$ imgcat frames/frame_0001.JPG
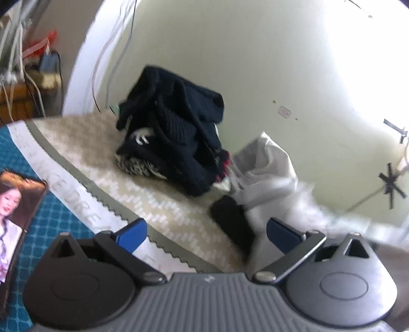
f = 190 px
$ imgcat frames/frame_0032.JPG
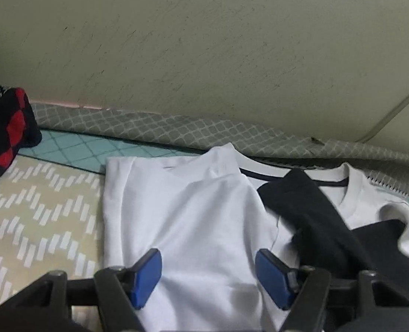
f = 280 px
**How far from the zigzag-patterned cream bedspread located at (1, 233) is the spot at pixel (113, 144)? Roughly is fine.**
Approx. 14 cm

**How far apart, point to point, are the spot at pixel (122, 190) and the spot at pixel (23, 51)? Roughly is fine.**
Approx. 22 cm

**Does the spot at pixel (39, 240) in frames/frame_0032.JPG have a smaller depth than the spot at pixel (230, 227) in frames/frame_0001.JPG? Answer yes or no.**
Yes

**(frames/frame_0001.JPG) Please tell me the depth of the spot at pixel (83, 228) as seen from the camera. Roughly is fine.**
Approx. 15 cm

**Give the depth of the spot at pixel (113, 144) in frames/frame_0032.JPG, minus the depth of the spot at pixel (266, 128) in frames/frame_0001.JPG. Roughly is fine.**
-23 cm

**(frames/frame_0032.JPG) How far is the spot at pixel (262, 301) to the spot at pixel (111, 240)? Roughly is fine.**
Approx. 9 cm

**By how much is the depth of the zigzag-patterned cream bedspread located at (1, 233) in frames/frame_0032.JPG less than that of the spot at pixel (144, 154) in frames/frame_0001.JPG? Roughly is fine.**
11 cm

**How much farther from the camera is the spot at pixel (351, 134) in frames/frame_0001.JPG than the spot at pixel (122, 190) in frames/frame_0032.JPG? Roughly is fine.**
25 cm

